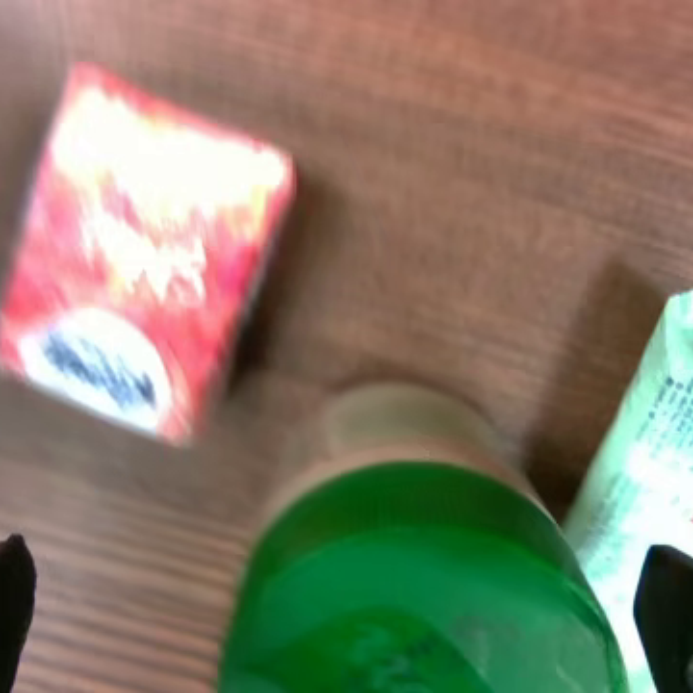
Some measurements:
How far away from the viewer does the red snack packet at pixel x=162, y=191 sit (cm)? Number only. 13.9
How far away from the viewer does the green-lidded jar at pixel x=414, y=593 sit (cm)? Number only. 9.4
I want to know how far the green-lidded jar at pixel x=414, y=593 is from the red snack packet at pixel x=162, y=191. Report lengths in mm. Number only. 99
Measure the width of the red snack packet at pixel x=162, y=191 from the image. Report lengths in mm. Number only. 55
